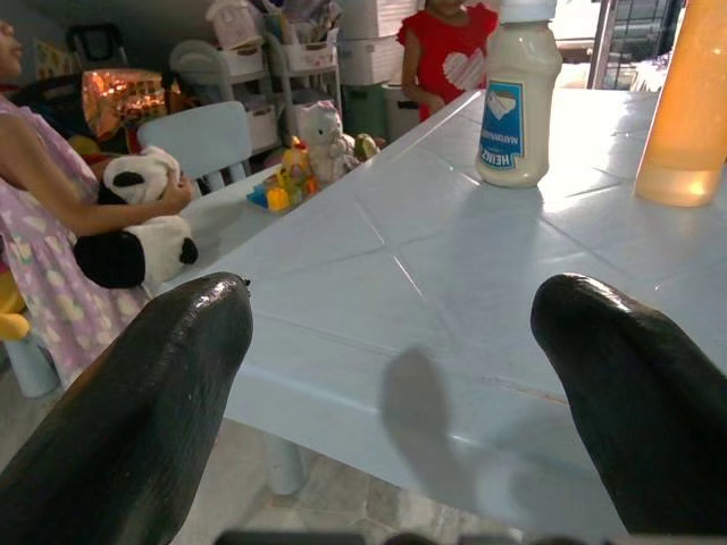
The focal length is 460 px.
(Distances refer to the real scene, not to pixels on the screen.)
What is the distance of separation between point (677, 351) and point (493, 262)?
0.213 metres

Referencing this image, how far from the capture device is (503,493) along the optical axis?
16.4cm

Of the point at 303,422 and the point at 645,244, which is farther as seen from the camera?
the point at 645,244

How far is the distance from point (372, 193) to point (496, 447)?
26.4 centimetres

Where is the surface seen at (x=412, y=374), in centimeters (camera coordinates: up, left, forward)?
(-4.4, -2.0, 19.8)

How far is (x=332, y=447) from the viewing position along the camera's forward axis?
0.194 m

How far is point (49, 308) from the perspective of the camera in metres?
0.807

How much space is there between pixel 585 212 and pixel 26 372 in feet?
4.470

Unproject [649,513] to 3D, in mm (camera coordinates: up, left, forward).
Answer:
(-37, -43, 70)

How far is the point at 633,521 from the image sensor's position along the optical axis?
74mm

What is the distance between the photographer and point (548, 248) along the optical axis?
291mm

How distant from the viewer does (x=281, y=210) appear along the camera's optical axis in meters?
1.045

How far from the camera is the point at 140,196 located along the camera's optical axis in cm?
83.4

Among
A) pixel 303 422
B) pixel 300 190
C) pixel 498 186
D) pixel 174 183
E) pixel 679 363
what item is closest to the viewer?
pixel 679 363

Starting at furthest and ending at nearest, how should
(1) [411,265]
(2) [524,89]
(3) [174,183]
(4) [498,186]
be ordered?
(3) [174,183] → (4) [498,186] → (2) [524,89] → (1) [411,265]

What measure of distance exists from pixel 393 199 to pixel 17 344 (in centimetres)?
117.5

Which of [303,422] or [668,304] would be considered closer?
[303,422]

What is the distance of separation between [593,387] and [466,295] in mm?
167

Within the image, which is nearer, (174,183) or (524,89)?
(524,89)

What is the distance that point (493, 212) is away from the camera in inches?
13.51

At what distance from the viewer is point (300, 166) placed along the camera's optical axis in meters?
1.151

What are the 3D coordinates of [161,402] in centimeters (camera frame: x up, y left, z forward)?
(-1.7, 2.7, 6.1)

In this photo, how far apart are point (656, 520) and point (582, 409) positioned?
21mm
